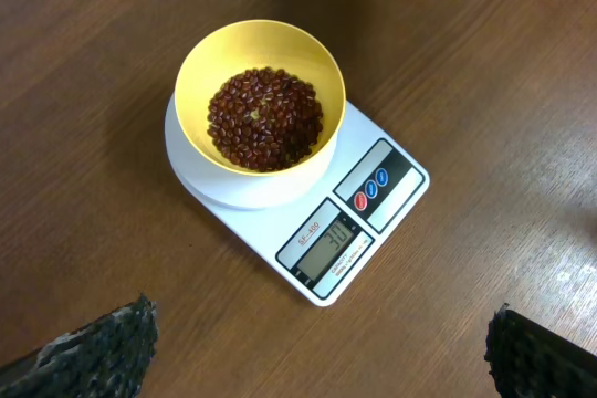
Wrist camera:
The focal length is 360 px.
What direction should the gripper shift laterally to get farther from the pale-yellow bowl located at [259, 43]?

right

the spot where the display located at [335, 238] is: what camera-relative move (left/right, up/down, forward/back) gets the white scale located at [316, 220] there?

right: 0.016 m, down: 0.015 m, forward: 0.001 m

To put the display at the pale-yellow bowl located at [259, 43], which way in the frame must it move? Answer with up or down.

up

